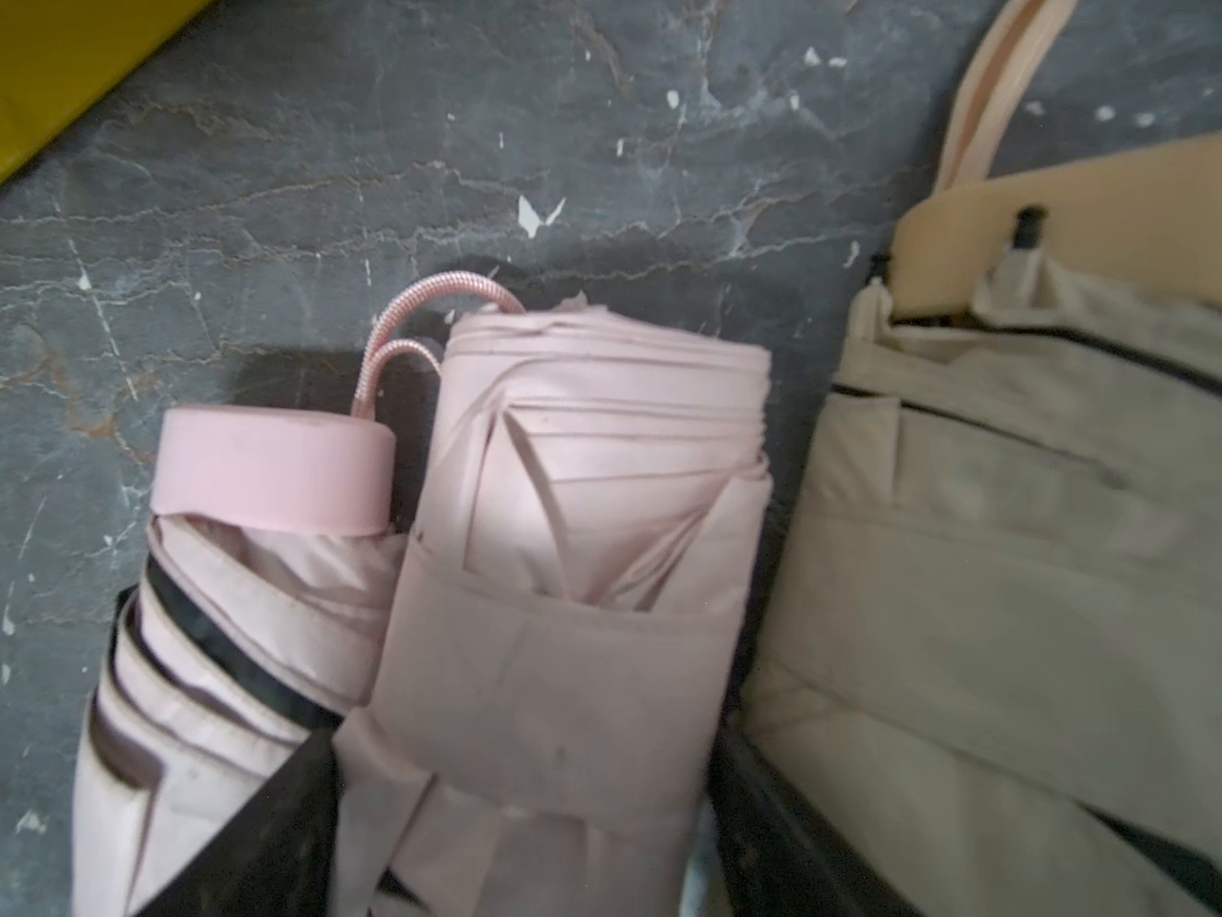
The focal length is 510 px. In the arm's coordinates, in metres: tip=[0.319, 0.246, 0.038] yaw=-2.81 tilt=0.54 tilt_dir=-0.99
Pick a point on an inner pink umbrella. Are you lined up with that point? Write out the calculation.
Inner pink umbrella: at (592, 556)
Spot straight below the gripper: (538, 752)
Error right in the image ≈ 0.010 m
Error up in the image ≈ 0.036 m
Image right, in the arm's axes = (cos(yaw), sin(yaw)) = (cos(-2.81), sin(-2.81)) = (-0.946, -0.326)
Image up, in the arm's axes = (-sin(yaw), cos(yaw)) = (0.326, -0.946)
Move = error right · image right + error up · image up = 0.010 · (-0.946, -0.326) + 0.036 · (0.326, -0.946) = (0.002, -0.037) m
Target = tip + move = (0.319, 0.246) + (0.002, -0.037) = (0.321, 0.209) m
Length of the move = √(0.002² + (-0.037)²) = 0.037 m
Lined up (within 0.02 m)? 0.037 ≥ 0.02, so no
